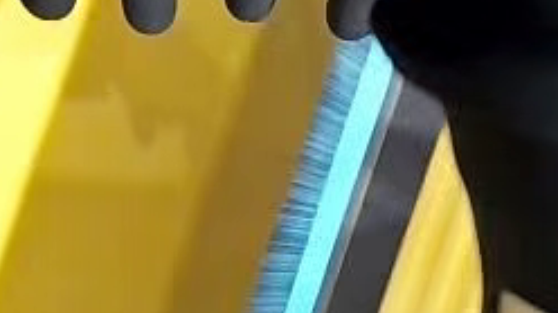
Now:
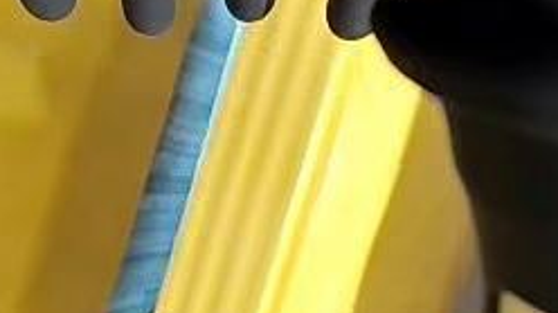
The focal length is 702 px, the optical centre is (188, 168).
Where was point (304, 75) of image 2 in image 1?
hidden
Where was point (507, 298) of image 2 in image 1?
on the gripper
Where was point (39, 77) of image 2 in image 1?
[176, 127]
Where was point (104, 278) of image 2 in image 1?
out of view
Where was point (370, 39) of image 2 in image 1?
out of view
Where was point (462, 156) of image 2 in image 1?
on the gripper
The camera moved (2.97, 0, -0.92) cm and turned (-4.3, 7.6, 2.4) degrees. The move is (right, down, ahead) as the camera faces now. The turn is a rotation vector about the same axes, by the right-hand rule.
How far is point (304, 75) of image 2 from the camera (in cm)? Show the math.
Match in image 1: hidden, so can't triangulate
Depth ≈ 20.6 cm
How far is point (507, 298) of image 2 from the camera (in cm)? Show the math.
Match in image 1: it moves with the camera, so can't triangulate
Depth ≈ 6.8 cm
